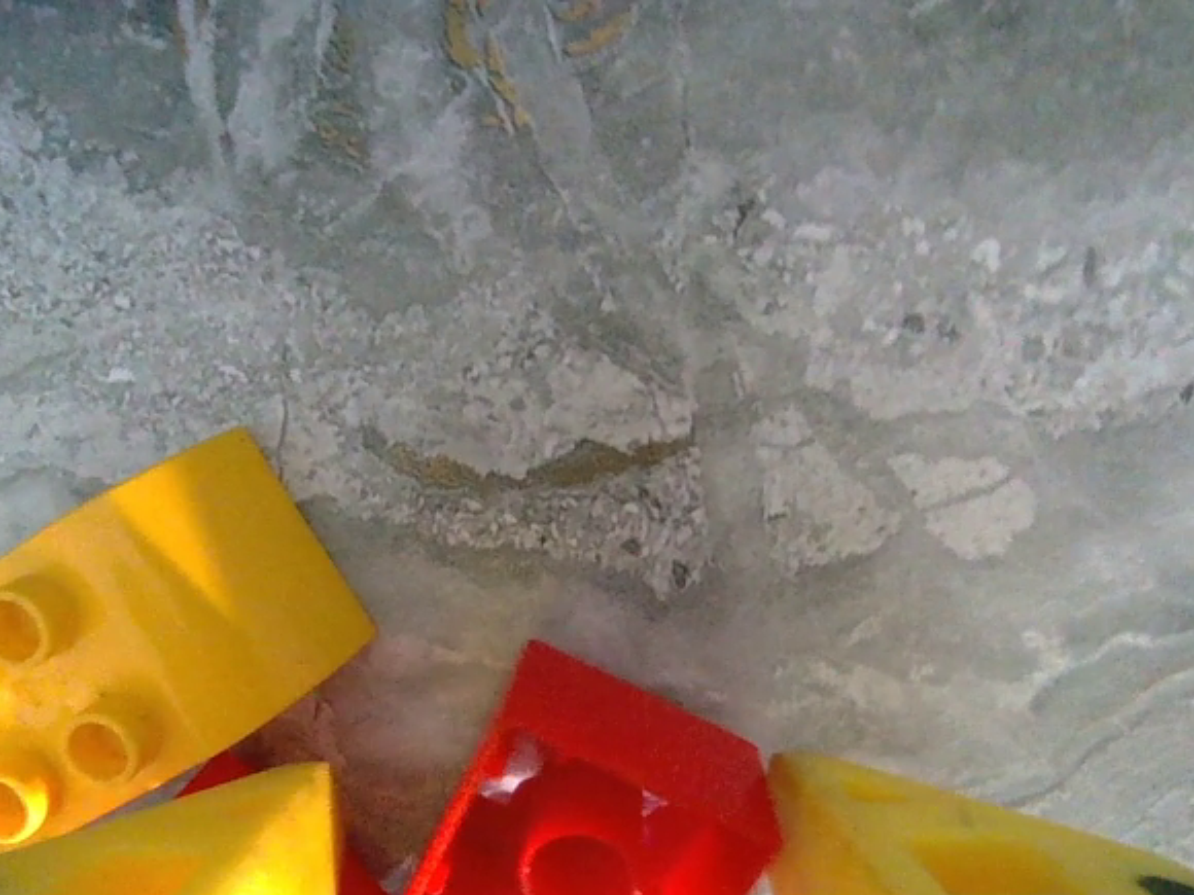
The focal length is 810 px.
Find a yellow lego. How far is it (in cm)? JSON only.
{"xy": [169, 616], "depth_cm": 8.9}
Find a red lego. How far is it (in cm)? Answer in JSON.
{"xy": [606, 838], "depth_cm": 8.9}
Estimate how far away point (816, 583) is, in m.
0.097
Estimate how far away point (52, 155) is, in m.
0.096
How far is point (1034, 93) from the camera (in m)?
0.082
